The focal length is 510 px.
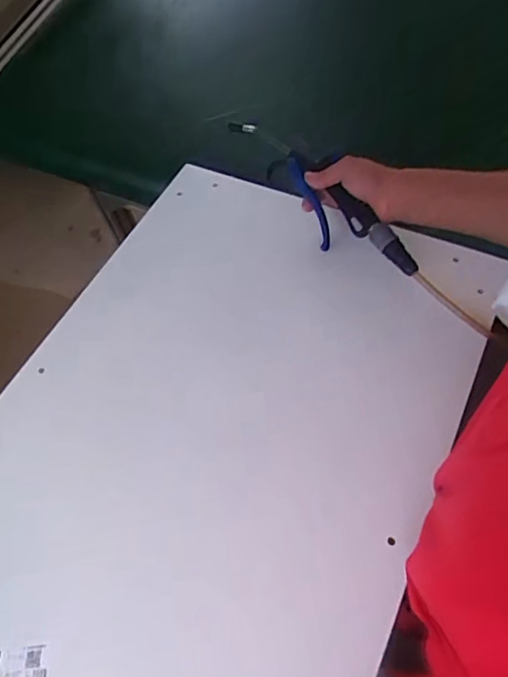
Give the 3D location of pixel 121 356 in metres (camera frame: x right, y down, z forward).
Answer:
(-0.170, 0.024, 0.655)

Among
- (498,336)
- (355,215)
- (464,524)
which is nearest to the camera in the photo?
(464,524)

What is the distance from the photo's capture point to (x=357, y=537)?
0.68 m

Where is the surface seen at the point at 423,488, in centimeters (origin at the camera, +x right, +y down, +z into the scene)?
(22.8, 20.2, 68.5)

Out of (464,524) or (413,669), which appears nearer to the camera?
(464,524)

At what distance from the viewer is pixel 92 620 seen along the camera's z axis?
0.60 meters

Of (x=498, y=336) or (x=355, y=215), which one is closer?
(x=498, y=336)

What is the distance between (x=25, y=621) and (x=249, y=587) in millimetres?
266

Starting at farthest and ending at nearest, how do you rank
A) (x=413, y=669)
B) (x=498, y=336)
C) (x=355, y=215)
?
(x=355, y=215) > (x=498, y=336) > (x=413, y=669)

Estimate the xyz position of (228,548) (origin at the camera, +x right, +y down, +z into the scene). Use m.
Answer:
(-0.034, 0.277, 0.670)

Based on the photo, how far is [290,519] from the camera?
0.69m

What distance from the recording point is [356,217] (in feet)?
2.11

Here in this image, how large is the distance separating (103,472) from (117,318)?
0.641 ft

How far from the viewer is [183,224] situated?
2.387ft

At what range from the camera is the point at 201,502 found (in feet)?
2.21

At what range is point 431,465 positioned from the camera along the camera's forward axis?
0.69 metres

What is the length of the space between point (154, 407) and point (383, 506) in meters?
0.34

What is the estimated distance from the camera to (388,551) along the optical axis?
2.216 ft

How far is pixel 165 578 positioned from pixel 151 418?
0.661ft

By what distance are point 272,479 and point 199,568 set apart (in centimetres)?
14.5

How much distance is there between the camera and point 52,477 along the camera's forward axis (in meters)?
0.61

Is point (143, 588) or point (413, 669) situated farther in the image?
point (143, 588)

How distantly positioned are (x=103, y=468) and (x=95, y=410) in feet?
0.24
